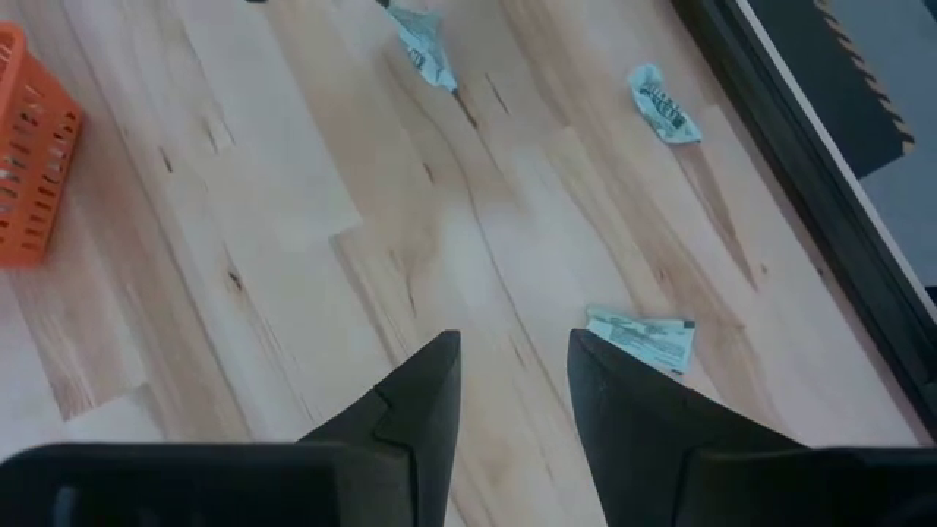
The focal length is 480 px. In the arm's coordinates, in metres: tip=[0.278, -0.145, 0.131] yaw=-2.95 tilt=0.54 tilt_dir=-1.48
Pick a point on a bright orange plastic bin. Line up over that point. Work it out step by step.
Bright orange plastic bin: at (40, 111)
Where the gripper would land: (473, 349)
Offset right in the image ≈ -0.207 m
Offset up in the image ≈ 0.110 m
Image right, in the arm's axes = (cos(yaw), sin(yaw)) = (cos(-2.95), sin(-2.95)) = (-0.982, -0.190)
Image up, in the arm's axes = (-sin(yaw), cos(yaw)) = (0.190, -0.982)
Move = offset right × image right + offset up × image up = -0.207 × (-0.982, -0.190) + 0.110 × (0.190, -0.982) = (0.224, -0.069) m
New position = tip + move = (0.278, -0.145) + (0.224, -0.069) = (0.502, -0.214) m
Distance to move = √(0.224² + (-0.069)²) = 0.234 m
Already lined up (within 0.02 m)? 0.234 ≥ 0.02, so no
